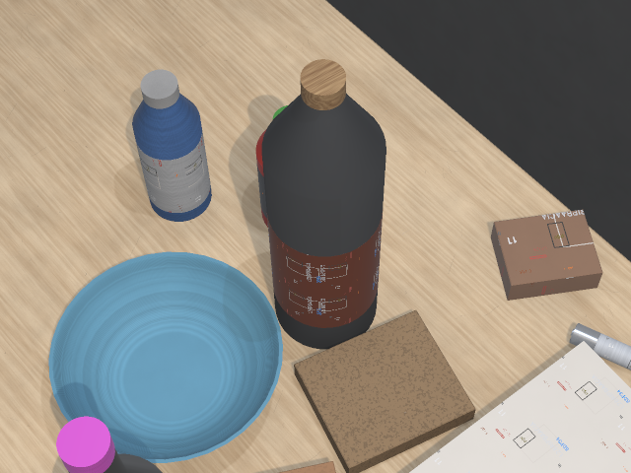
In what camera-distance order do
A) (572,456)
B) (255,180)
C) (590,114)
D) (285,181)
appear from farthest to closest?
(590,114) → (255,180) → (572,456) → (285,181)

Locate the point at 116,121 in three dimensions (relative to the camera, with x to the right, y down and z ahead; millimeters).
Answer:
(-189, -109, 1173)

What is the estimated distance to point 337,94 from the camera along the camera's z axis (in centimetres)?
79.9

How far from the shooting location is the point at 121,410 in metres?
1.013

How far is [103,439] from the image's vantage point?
0.684 metres

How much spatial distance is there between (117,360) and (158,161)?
0.171m

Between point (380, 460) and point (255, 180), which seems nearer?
point (380, 460)

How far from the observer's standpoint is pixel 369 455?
38.30 inches

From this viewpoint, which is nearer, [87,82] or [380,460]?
[380,460]

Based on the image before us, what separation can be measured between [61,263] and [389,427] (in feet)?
1.082

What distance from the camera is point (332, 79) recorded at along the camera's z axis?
2.631 ft

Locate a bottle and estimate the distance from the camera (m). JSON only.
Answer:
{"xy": [172, 149], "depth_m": 1.019}

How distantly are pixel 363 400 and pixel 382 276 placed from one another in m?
0.131

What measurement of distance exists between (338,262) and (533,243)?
0.222 m

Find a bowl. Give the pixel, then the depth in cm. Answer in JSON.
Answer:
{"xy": [168, 355], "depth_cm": 104.0}

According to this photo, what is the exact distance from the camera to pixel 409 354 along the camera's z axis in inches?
40.09

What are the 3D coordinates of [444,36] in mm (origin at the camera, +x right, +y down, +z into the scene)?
(163, -253, 1564)

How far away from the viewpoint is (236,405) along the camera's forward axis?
1005 mm

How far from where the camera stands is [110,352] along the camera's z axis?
1.037 metres
